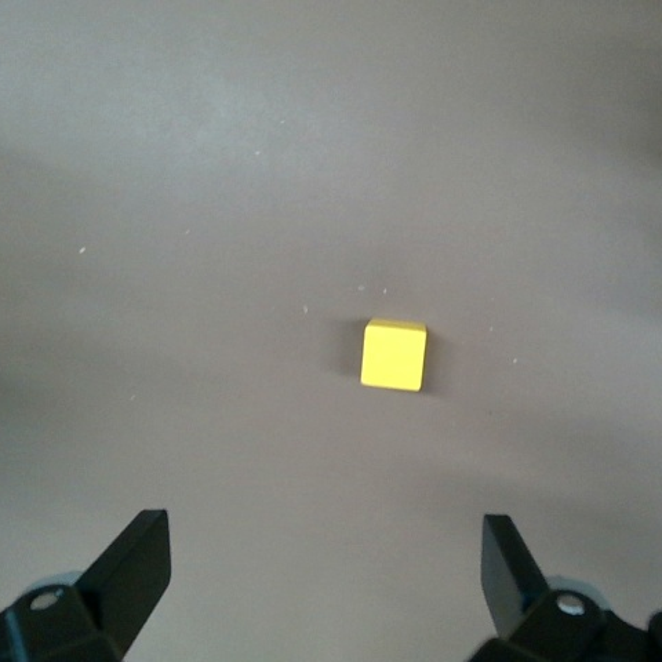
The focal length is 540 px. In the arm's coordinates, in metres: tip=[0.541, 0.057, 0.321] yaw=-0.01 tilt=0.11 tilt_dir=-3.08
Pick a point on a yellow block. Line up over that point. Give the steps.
Yellow block: pixel (395, 344)
Where the gripper would land: (387, 363)
Gap right in the picture ≈ 0.006 m
Gap up in the picture ≈ 0.016 m
Picture right, in the arm's axes = (cos(yaw), sin(yaw)) = (cos(-0.01), sin(-0.01)) = (1.000, -0.010)
Picture up, in the arm's axes = (-sin(yaw), cos(yaw)) = (0.010, 1.000)
Move = gap right × picture right + gap up × picture up = 0.006 × (1.000, -0.010) + 0.016 × (0.010, 1.000) = (0.006, 0.016) m
Target = tip + move = (0.541, 0.057) + (0.006, 0.016) = (0.547, 0.073) m
Distance to move = √(0.006² + 0.016²) = 0.017 m
Lined up to begin with (within 0.02 m)? 0.017 < 0.02, so yes
